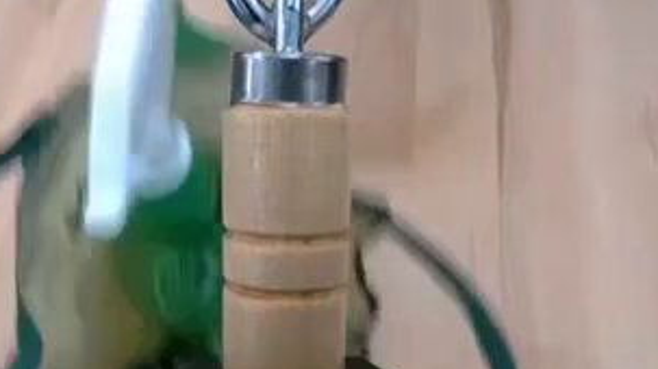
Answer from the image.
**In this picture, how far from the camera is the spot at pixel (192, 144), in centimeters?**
It's roughly 24.3 centimeters from the lens.

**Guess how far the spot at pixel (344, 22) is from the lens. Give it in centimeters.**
47.1 centimeters or so.

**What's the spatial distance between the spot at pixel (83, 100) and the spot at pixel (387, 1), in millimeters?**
About 258 millimeters, straight-line.

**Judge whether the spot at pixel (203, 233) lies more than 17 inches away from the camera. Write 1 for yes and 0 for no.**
0

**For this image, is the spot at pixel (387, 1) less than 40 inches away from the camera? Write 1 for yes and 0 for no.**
1

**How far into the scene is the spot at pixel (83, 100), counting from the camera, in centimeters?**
27.3 centimeters, roughly.

